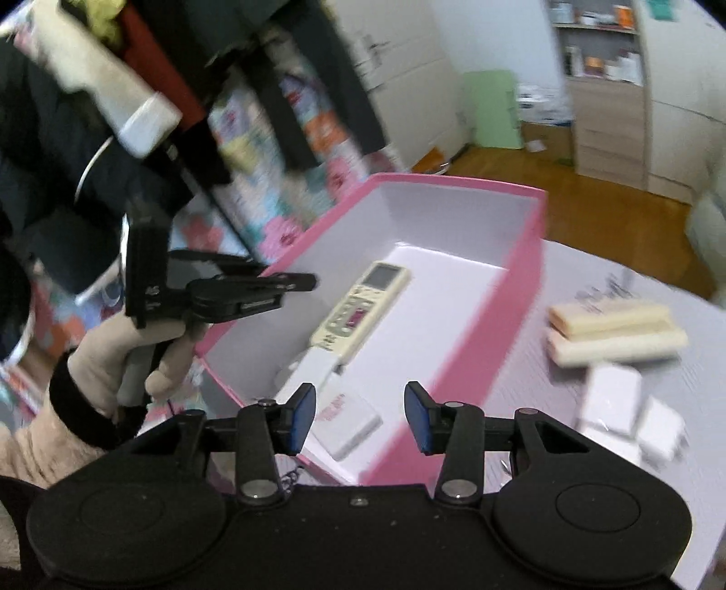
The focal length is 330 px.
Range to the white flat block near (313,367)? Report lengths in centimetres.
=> 34.0 cm.
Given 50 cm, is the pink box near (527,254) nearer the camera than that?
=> yes
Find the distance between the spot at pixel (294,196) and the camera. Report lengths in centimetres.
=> About 101.1 cm from the camera.
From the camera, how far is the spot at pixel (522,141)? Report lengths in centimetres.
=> About 192.9 cm.
